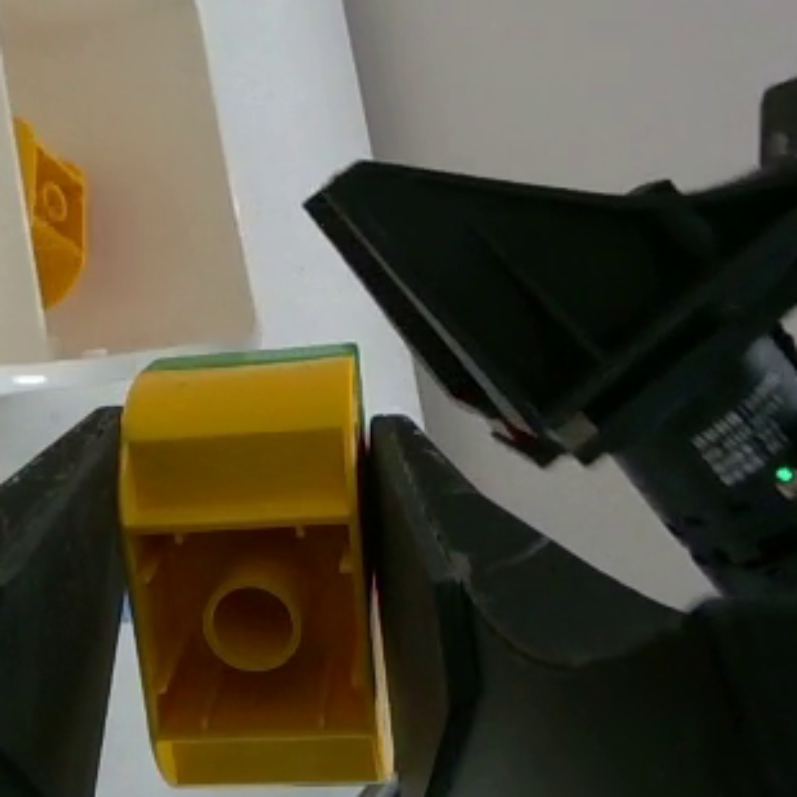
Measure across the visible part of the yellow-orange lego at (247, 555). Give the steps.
True size ≈ 5.9 cm
Edge pixels: (233, 354), (264, 783)
Size in pixels = √((264 - 233)² + (783 - 354)²) = 430 px
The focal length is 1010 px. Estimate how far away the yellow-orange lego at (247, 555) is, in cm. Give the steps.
Distance = focal length · true size / size in pixels = 1010 · 5.9 / 430 = 13.9 cm
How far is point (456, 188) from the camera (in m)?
0.24
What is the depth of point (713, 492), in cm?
26.5
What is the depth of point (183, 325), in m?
0.37
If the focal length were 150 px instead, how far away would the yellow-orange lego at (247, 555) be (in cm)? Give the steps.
Distance = focal length · true size / size in pixels = 150 · 5.9 / 430 = 2.1 cm
